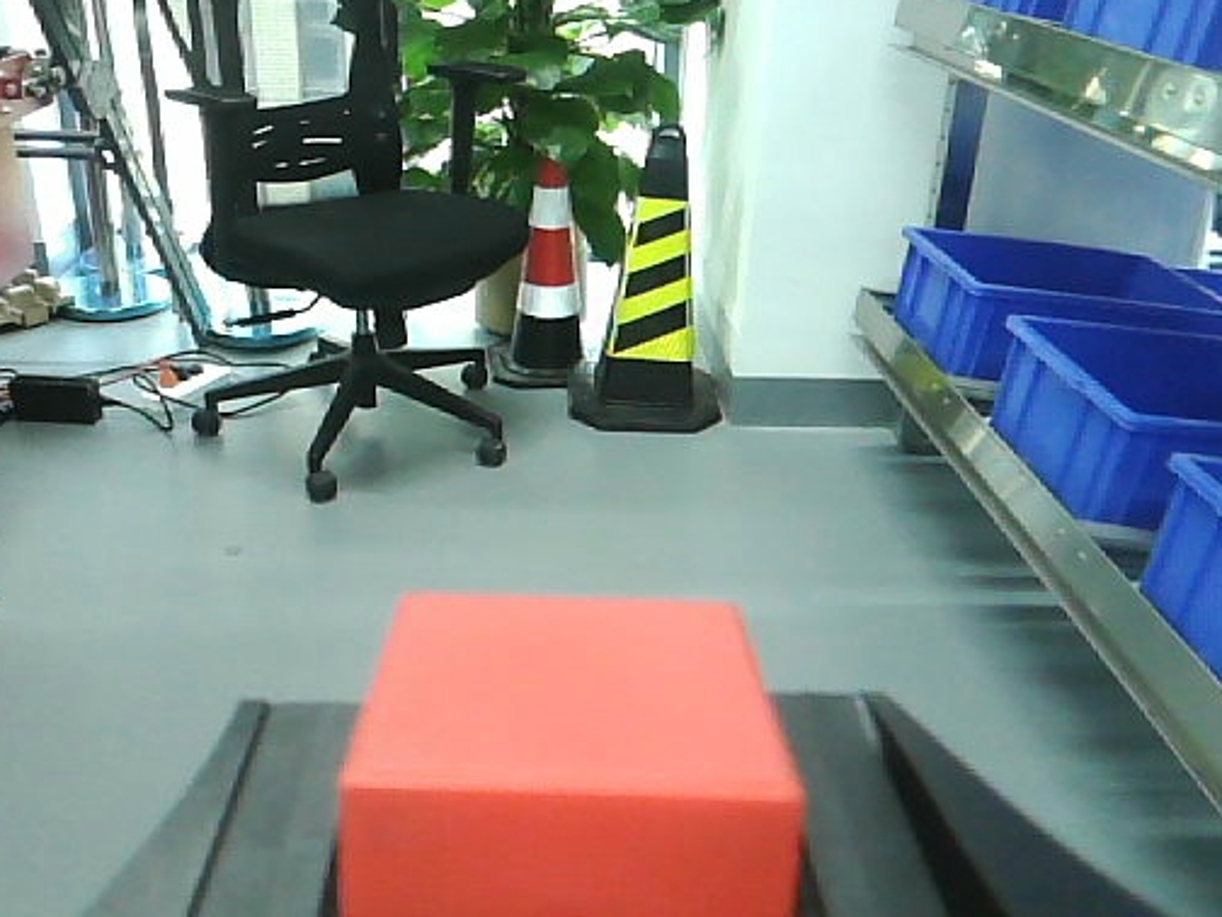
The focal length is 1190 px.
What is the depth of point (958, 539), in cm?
213.9
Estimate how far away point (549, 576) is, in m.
2.019
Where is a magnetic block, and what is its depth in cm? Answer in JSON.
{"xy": [573, 818], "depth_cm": 8.0}
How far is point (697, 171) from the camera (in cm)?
300.6
